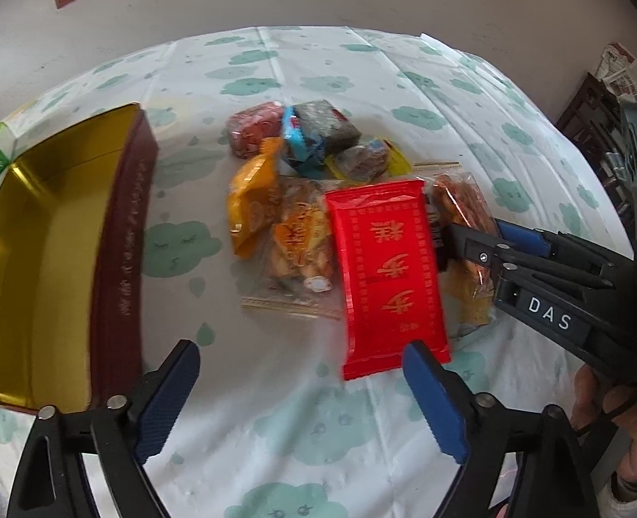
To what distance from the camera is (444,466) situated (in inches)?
4.82

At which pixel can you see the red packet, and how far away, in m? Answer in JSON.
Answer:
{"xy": [388, 271], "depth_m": 0.146}

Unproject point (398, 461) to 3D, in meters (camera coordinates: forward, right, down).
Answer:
(0.124, 0.047, 0.114)

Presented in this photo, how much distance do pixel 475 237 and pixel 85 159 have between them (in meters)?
0.330

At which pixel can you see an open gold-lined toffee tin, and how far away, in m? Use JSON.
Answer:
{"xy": [122, 230], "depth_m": 0.136}

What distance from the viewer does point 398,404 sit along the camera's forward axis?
141mm

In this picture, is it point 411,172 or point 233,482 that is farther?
point 411,172

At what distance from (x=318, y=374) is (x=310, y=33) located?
0.525 metres

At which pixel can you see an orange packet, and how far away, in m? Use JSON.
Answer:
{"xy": [252, 208], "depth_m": 0.160}

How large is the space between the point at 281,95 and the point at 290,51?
14.5cm

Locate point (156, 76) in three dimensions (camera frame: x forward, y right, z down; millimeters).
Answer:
(285, -223, -261)

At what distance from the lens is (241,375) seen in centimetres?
14.0

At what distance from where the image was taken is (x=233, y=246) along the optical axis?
163 mm

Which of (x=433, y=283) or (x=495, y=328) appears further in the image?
(x=495, y=328)

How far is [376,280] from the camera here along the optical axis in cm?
14.6

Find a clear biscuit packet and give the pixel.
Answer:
[300,244]

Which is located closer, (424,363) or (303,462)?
(424,363)

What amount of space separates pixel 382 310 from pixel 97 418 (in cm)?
13.3

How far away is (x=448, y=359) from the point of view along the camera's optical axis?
0.454ft

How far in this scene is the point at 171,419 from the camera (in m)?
0.073

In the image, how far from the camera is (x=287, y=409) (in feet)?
0.440
